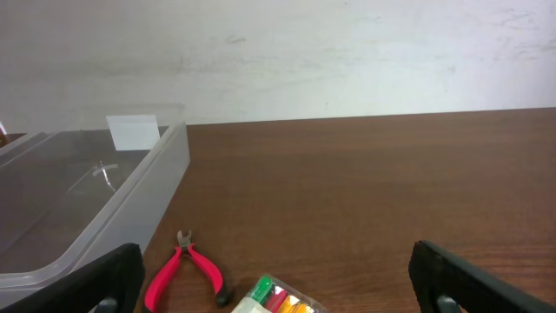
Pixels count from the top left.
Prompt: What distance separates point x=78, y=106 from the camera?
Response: 59.6 cm

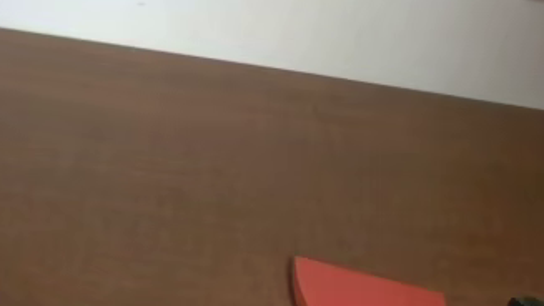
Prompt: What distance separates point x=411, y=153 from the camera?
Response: 52.3 cm

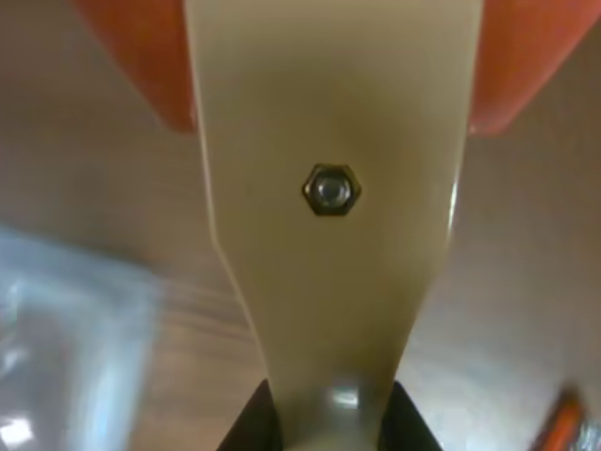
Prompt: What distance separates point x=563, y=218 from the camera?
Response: 28.2 cm

